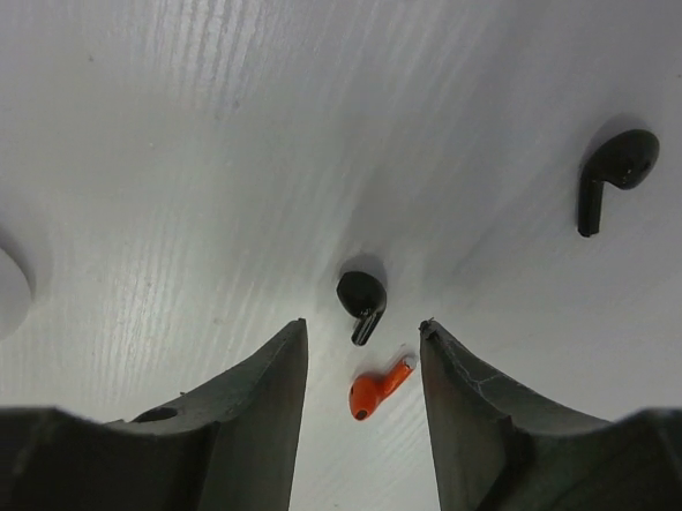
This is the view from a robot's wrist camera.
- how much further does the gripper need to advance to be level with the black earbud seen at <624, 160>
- 0.016 metres
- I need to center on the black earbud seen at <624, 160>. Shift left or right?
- Right
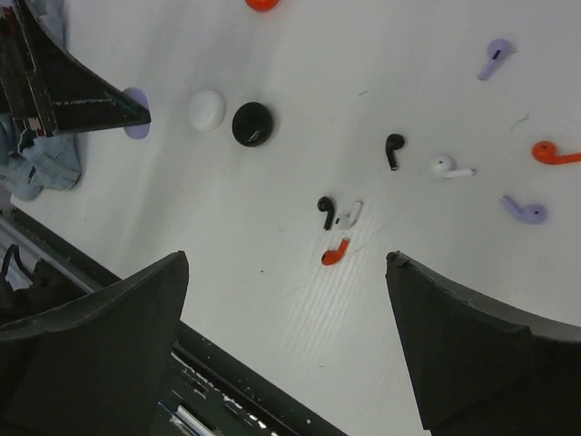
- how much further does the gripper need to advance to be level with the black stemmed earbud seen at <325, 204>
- 0.146 metres
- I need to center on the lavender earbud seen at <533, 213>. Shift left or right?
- Right
